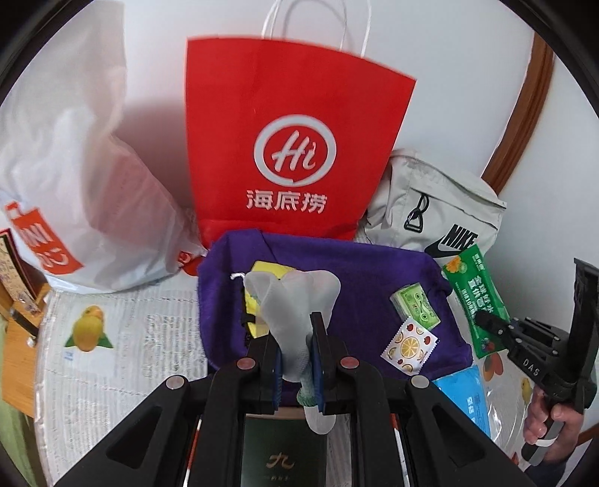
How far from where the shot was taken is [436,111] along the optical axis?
1.034ft

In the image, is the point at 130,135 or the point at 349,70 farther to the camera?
the point at 130,135

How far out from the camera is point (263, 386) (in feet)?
0.227

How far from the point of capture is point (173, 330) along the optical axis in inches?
9.14

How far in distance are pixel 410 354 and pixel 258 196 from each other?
10.70 inches

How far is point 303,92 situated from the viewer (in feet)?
0.552

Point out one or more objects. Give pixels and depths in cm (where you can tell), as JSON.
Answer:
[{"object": "red paper bag", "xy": [292, 150], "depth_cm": 21.5}, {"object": "white plastic bag", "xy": [75, 180]}, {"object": "white glove", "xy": [292, 304]}]

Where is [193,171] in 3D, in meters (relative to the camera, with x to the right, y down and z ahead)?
(-0.111, -0.097, 0.221)

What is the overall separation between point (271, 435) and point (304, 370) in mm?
91

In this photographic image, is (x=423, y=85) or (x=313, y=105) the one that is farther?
(x=423, y=85)

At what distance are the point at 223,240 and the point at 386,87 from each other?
0.258 meters

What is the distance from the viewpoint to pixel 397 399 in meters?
0.061

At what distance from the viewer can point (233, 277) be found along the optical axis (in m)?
0.263

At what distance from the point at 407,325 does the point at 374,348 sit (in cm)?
5.3

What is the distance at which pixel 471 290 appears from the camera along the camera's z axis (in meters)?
0.201

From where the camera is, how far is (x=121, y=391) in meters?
0.168

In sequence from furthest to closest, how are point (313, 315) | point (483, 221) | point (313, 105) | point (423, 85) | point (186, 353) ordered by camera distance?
point (483, 221), point (423, 85), point (186, 353), point (313, 105), point (313, 315)

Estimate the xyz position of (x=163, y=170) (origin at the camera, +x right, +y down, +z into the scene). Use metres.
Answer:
(-0.195, -0.132, 0.280)
